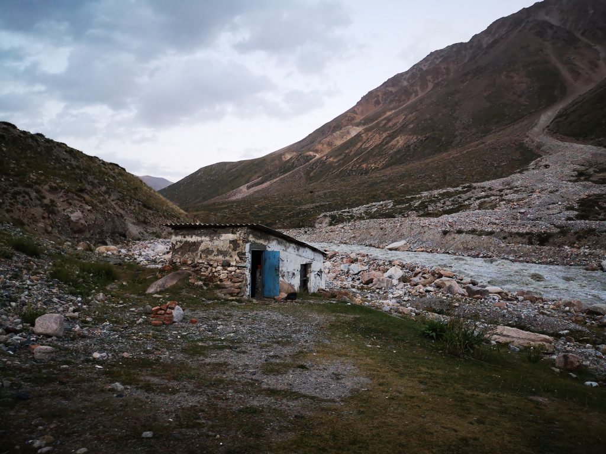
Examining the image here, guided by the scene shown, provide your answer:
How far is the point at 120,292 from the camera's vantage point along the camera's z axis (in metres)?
11.9

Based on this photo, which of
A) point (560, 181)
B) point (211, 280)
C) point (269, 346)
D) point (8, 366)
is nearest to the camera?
point (8, 366)

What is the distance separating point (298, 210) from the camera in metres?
58.1

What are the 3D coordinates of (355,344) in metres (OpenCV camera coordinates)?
(1.43, 3.22, 9.52)

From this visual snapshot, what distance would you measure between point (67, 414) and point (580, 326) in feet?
52.7

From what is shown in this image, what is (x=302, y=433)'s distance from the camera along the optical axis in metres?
4.62

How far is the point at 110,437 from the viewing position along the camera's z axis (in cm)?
403

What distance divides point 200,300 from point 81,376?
719 cm

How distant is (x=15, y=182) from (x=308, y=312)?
20185mm

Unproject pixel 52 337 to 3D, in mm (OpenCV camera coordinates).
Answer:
(-4968, 2205, 6910)

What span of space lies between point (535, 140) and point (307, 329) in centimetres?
8073

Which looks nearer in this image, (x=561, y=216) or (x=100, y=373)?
(x=100, y=373)

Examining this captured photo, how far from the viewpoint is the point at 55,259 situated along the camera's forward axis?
12602 millimetres

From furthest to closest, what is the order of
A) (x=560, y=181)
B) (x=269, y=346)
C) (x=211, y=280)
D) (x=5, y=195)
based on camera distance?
(x=560, y=181), (x=5, y=195), (x=211, y=280), (x=269, y=346)

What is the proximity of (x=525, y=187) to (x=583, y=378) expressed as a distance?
42.4 meters

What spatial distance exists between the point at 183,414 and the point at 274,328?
18.2ft

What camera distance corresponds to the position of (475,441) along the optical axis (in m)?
4.81

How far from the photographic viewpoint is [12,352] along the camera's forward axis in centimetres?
588

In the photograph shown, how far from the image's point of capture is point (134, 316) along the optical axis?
964cm

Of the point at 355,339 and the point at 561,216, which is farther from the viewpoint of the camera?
the point at 561,216

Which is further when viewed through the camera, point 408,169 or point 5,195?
point 408,169

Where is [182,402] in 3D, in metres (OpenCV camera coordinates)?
(-1.78, 2.60, 5.14)

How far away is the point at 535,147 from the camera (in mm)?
67812
